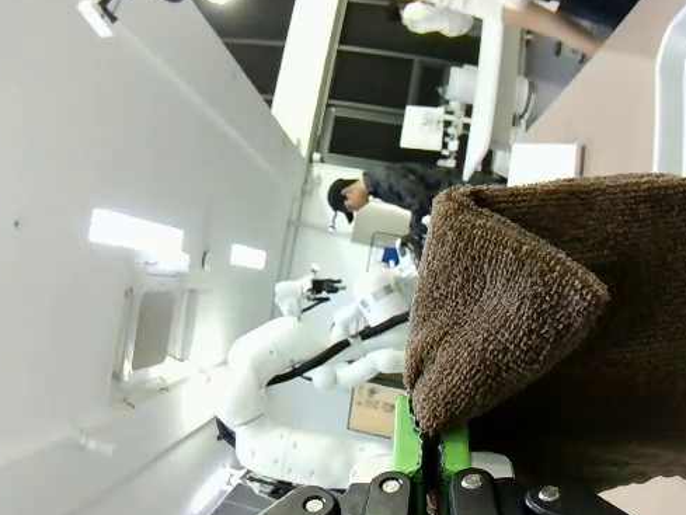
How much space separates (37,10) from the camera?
1649 mm

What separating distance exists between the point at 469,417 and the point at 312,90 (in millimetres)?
6474

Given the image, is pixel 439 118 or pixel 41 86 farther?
pixel 439 118

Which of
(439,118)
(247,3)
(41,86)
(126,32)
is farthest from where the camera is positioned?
(247,3)

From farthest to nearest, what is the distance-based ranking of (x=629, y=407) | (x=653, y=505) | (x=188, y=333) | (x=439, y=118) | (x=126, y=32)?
(x=439, y=118), (x=188, y=333), (x=126, y=32), (x=653, y=505), (x=629, y=407)

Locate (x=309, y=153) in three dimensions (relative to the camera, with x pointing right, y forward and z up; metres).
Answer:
(-0.423, 6.407, 1.321)

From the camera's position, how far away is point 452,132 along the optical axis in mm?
5138

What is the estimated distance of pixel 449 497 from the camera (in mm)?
92

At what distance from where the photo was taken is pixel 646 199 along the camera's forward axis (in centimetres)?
11.0

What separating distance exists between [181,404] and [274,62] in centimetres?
439.1

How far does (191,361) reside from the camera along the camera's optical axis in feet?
12.615

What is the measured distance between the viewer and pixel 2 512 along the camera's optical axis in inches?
68.55

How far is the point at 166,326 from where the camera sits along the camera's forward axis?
3.332 meters

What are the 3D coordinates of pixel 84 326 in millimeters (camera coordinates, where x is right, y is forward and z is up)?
(-1336, 2409, -348)

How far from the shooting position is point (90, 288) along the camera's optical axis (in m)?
2.419

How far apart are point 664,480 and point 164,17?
10.165 ft

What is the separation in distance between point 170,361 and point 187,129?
1.628m

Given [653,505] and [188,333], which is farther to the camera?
[188,333]

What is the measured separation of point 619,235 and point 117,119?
272.6 cm

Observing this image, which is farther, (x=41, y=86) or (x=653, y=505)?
(x=41, y=86)

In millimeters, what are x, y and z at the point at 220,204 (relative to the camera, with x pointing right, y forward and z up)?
(-982, 4041, 435)

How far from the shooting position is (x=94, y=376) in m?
2.527
